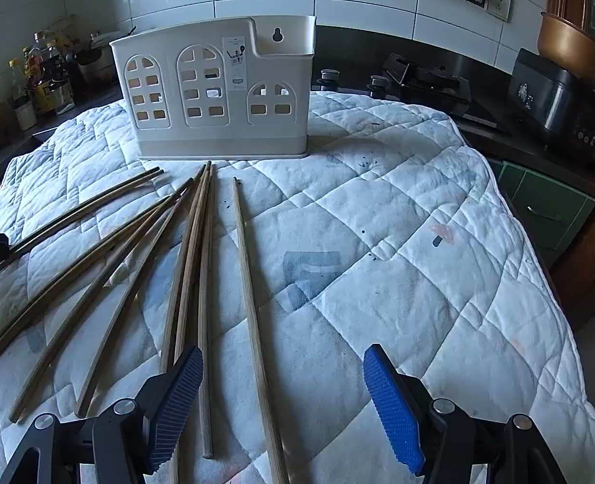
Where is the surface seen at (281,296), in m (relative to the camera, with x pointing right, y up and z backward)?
(-0.009, -0.033, -0.175)

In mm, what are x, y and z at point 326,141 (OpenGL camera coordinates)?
(33, 114, -320)

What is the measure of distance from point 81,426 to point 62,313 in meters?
0.14

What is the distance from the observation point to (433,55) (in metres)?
0.78

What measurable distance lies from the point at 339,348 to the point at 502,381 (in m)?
0.11

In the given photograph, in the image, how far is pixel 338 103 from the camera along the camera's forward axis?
1.362 feet

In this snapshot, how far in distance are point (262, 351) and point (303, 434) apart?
0.05 metres

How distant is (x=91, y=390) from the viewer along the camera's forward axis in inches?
4.61

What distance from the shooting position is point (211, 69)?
0.22m

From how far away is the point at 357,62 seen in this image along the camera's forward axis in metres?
0.82

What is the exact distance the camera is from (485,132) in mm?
498

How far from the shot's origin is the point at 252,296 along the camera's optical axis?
0.554ft

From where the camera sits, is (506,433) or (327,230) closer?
(506,433)

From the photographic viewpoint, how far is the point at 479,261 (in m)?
0.20

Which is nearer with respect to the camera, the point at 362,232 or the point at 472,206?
the point at 362,232

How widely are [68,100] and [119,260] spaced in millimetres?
803

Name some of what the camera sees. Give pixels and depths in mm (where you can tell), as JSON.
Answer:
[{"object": "black cooker", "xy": [554, 101]}, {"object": "gas stove", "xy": [420, 79], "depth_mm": 626}, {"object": "single chopstick", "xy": [255, 327], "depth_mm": 154}]

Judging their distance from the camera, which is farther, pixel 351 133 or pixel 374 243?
pixel 351 133
